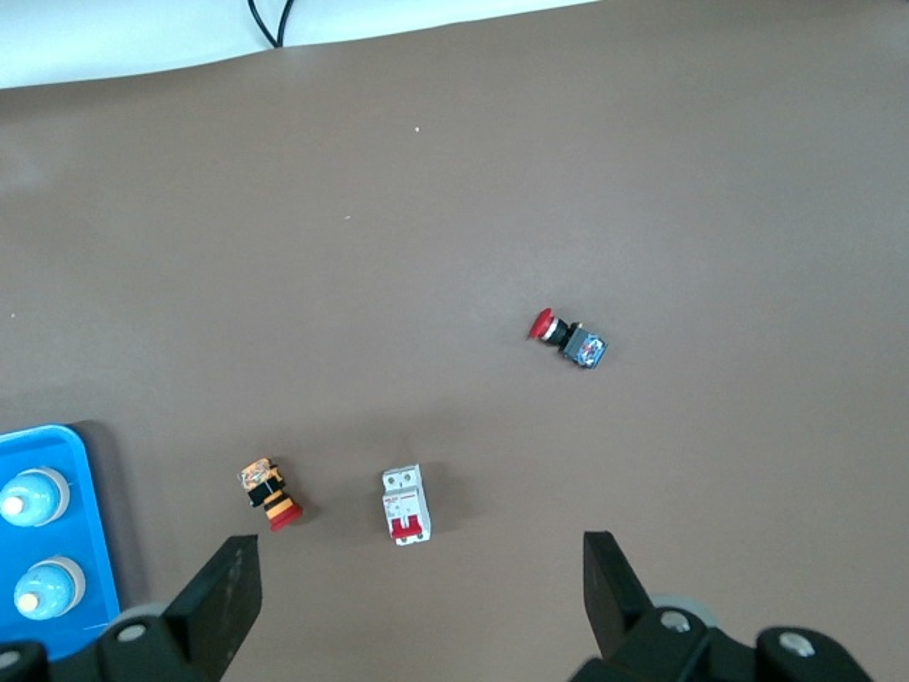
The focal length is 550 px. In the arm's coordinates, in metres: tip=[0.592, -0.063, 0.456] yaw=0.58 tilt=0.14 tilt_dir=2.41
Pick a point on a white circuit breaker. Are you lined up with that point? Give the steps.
White circuit breaker: at (405, 500)
Where the gripper would land: (460, 403)
Error right in the picture ≈ -0.057 m
Error up in the picture ≈ -0.094 m
Picture right, in the arm's axes = (cos(yaw), sin(yaw)) = (cos(0.58), sin(0.58)) = (0.836, 0.548)
Picture up, in the arm's axes = (-sin(yaw), cos(yaw)) = (-0.548, 0.836)
Move = error right * picture right + error up * picture up = -0.057 * (0.836, 0.548) + (-0.094) * (-0.548, 0.836) = (0.004, -0.110) m
New position = tip + move = (0.592, -0.063) + (0.004, -0.110) = (0.596, -0.173) m
Length of the move = sqrt(0.004^2 + (-0.110)^2) = 0.110 m
Lined up (within 0.02 m)? 0.110 >= 0.02, so no
